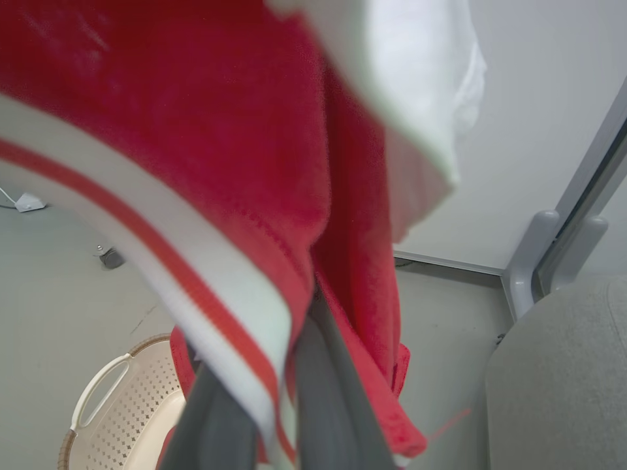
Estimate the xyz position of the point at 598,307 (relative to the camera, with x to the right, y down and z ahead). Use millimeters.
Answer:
(293, 75, 345)

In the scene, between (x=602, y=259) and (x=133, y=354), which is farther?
(x=602, y=259)

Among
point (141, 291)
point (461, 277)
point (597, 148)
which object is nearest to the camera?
point (597, 148)

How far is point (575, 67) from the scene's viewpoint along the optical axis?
0.471m

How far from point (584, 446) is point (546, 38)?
49.7 centimetres

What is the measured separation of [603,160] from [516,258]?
23.4cm

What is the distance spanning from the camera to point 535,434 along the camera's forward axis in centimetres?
33.3

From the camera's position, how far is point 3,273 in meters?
0.771

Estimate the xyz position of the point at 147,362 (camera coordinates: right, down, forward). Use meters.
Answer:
(-0.265, 0.205, 0.482)

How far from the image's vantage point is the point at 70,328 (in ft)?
2.160

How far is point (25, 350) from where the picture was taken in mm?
609

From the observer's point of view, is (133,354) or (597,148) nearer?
(133,354)

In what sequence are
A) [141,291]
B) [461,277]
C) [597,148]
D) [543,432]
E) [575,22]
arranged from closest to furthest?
[543,432], [575,22], [597,148], [141,291], [461,277]

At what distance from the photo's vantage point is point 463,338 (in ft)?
2.260

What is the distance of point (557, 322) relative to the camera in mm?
373

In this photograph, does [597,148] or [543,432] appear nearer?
[543,432]

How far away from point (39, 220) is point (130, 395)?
0.835 meters

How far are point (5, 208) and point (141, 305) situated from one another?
0.790 meters

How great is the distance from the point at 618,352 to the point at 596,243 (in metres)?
0.430

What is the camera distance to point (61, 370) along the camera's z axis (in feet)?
1.915

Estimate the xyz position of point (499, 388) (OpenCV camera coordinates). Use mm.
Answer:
(245, 203, 438)

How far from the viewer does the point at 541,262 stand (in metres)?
0.694

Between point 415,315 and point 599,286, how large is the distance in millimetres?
391
